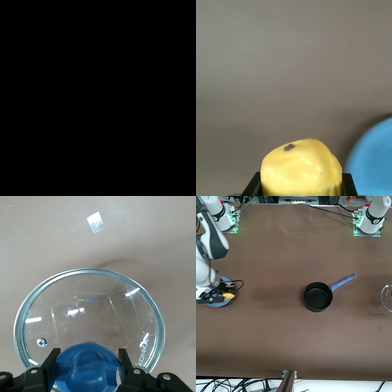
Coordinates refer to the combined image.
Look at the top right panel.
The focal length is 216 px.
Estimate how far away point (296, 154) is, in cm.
13.7
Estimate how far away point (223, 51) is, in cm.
33.0
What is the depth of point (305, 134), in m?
0.341
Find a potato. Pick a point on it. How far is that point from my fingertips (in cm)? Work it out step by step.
Where the fingertips would meet: pixel (304, 184), depth: about 16.4 cm
Potato: pixel (301, 185), depth: about 13.0 cm
Forward = object depth - fingertip depth = 13.0 - 16.4 = -3.4 cm
Right of the fingertips: about 0.0 cm
Down from the fingertips: about -1.1 cm
Distance = sqrt(forward^2 + right^2 + down^2) = sqrt((-3.4)^2 + 0.0^2 + (-1.1)^2) = 3.6 cm
